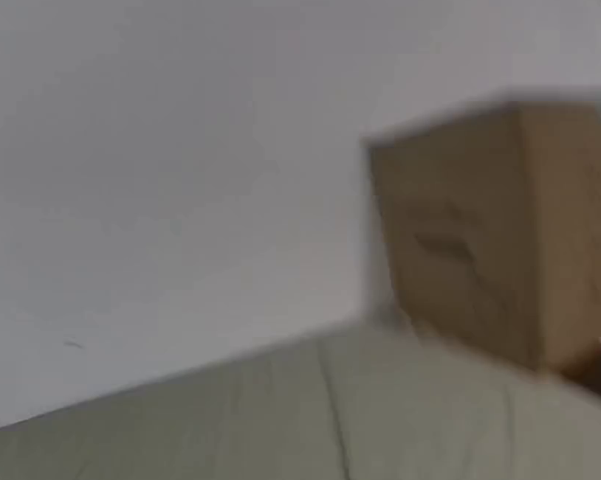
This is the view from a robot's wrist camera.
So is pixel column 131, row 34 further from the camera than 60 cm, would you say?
yes

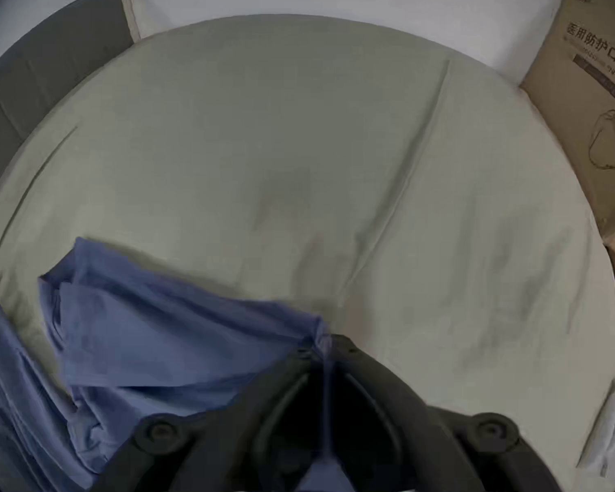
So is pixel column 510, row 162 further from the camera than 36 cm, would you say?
no

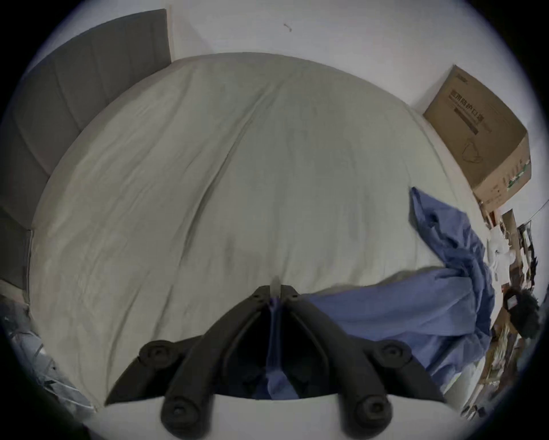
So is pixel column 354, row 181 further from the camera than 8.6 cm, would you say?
yes

